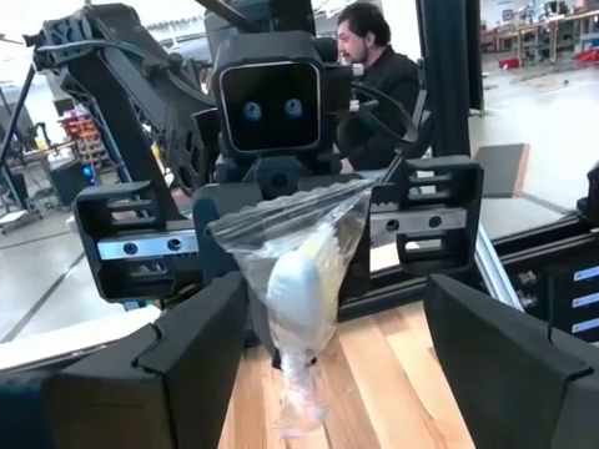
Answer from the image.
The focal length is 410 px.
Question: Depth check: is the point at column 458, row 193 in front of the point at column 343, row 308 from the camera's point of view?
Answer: Yes

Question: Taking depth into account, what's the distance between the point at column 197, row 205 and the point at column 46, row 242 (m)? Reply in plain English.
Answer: Taking depth into account, the point at column 197, row 205 and the point at column 46, row 242 are 4.796m apart.

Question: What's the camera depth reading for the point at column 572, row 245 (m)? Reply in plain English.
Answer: The depth of the point at column 572, row 245 is 0.537m.

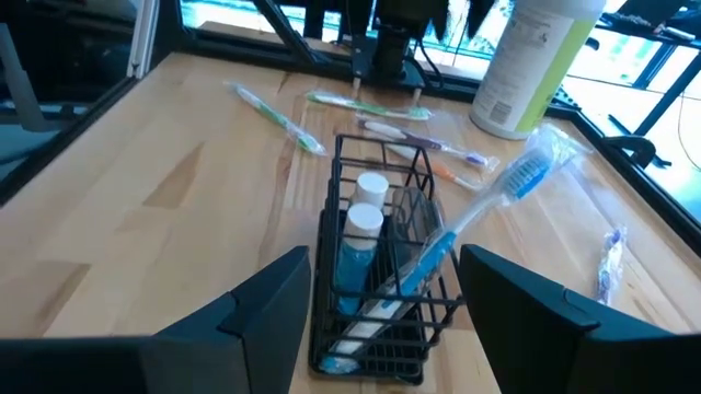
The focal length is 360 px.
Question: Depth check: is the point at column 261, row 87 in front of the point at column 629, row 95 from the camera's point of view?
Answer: Yes

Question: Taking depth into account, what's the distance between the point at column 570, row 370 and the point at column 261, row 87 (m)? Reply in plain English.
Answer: Taking depth into account, the point at column 570, row 370 and the point at column 261, row 87 are 0.561m apart.

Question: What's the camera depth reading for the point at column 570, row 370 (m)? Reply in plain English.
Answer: The depth of the point at column 570, row 370 is 0.060m.

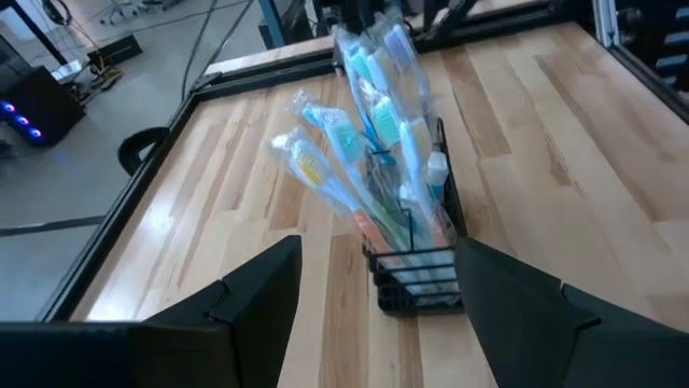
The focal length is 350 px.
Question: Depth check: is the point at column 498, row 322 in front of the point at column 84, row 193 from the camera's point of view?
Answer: Yes

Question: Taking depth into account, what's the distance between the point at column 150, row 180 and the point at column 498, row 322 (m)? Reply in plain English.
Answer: Taking depth into account, the point at column 150, row 180 and the point at column 498, row 322 are 0.616m apart.

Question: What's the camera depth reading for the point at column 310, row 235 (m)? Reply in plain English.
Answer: The depth of the point at column 310, row 235 is 0.413m.

